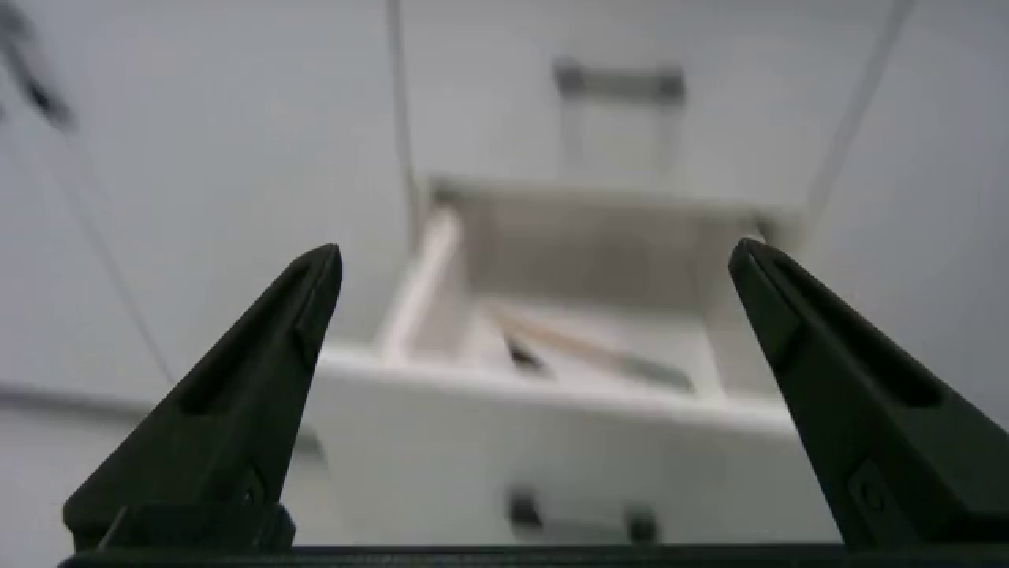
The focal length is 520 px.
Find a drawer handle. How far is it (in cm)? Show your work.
Location: (625, 85)
Edges: (553, 78), (682, 82)
Span in pixels = sqrt((682 - 553)**2 + (82 - 78)**2) = 129 px
Real span ~ 10.5 cm
Depth = focal length * real span / span in pixels = 520 * 10.5 / 129 = 42.3 cm
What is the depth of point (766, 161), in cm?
44.5
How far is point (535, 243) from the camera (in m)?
0.717
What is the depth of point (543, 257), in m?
0.693
